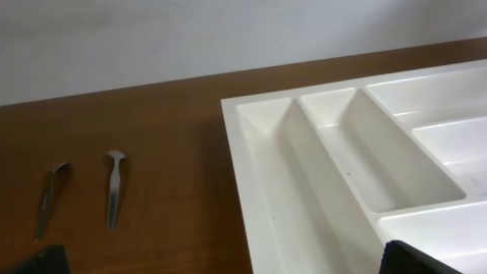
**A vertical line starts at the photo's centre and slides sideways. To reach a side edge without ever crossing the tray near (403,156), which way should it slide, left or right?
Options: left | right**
left

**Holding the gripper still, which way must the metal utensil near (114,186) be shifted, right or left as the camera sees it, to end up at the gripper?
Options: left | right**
right

